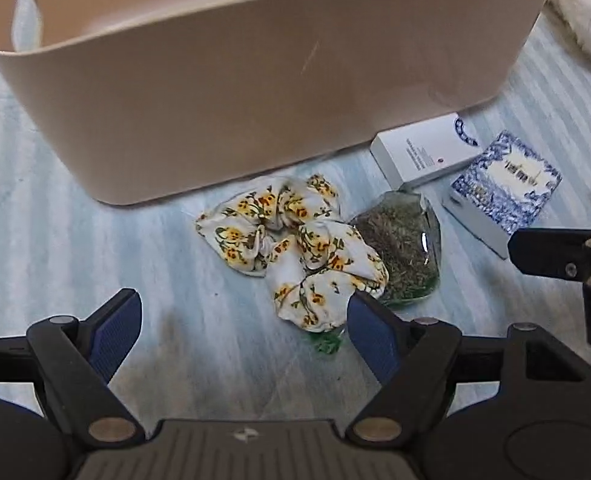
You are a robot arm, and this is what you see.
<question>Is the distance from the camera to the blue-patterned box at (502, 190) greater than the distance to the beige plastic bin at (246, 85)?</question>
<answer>yep</answer>
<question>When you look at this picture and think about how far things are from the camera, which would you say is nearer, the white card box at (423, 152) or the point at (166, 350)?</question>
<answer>the point at (166, 350)</answer>
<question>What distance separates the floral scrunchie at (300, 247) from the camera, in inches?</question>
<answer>8 inches</answer>
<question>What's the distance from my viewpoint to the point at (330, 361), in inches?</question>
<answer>8 inches</answer>
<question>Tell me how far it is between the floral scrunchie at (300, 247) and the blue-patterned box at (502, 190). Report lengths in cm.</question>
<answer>11 centimetres</answer>
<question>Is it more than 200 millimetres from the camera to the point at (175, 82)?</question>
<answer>nope</answer>
